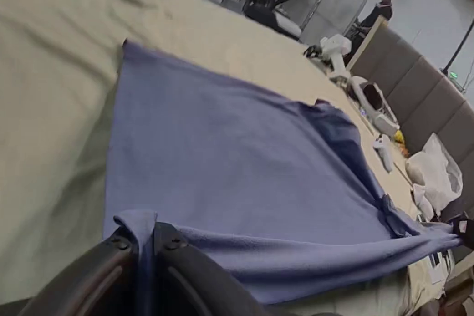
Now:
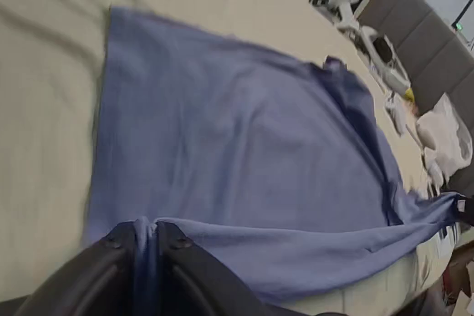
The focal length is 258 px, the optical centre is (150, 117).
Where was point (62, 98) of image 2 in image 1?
[79, 108]
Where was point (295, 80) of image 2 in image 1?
[285, 116]
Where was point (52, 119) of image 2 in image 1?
[70, 124]
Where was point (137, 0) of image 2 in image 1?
[146, 39]
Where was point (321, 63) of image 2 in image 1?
[310, 103]
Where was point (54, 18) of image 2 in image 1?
[75, 46]
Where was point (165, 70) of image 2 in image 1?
[169, 98]
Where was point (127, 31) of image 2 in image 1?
[138, 61]
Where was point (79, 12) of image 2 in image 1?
[97, 44]
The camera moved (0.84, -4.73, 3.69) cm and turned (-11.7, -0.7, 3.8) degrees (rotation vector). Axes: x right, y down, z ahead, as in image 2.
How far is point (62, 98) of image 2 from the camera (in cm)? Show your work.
In image 1: (79, 108)
Lens distortion: small
Corrected for the turn = (79, 108) rotated by (11.7, 0.7, -3.8) degrees = (78, 59)
Shift in y = 59 - 98 = -39 px
Pixels from centre = 59 - 117 = -58 px
Depth = (focal length * move down - pixels from centre * move ahead) / shift = (258 * (-4.73) - (-58) * 3.69) / (-39) = (-1220.34 - (-214.02)) / (-39) = -1006.32 / (-39) = 25.8 cm
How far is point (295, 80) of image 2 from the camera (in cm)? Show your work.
In image 1: (285, 116)
Lens distortion: too large to triangulate
Estimated depth: about 42.7 cm
